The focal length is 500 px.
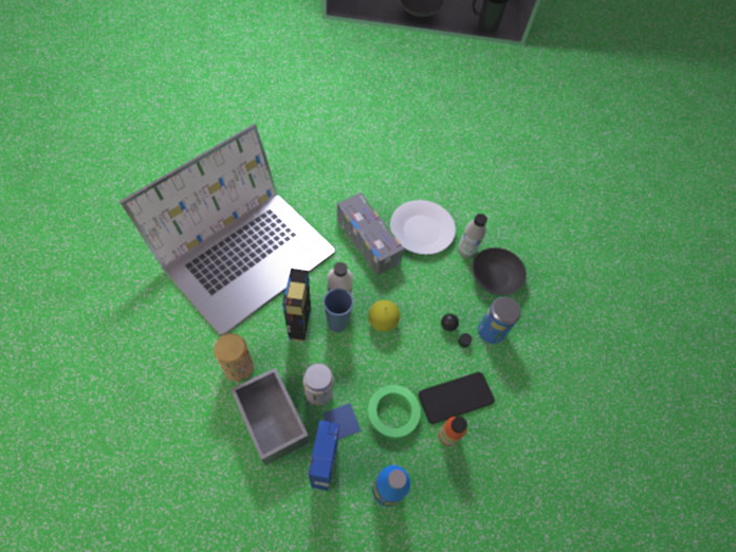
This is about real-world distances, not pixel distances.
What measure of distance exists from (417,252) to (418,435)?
1.475 feet

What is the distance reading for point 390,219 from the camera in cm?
133.2

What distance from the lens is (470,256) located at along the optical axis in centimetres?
128.0

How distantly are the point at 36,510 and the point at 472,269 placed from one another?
104.8 cm

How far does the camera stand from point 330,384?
990mm

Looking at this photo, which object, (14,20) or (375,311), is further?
(14,20)

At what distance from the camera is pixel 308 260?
1.24 m

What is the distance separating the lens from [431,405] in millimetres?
1081

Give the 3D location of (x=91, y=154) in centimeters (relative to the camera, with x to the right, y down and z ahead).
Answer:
(-76.4, -33.4, 137.2)

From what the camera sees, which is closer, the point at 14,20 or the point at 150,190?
the point at 150,190

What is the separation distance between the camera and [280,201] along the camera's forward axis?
1.32 m

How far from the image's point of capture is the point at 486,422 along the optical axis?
1080 millimetres

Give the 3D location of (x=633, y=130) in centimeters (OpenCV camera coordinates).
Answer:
(82.4, -45.0, 156.5)

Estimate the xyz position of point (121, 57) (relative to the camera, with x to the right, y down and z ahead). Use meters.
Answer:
(-0.778, -0.687, 1.573)

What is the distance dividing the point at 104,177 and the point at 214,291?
0.49 meters

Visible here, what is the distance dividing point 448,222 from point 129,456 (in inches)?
36.27

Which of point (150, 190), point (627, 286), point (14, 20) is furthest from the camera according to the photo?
point (14, 20)

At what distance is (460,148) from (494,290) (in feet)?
1.56

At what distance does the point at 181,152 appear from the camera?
55.01 inches

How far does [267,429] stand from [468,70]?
129.3 centimetres

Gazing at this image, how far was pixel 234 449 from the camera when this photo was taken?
101.4 centimetres

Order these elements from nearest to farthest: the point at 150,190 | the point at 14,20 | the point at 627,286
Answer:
1. the point at 150,190
2. the point at 627,286
3. the point at 14,20
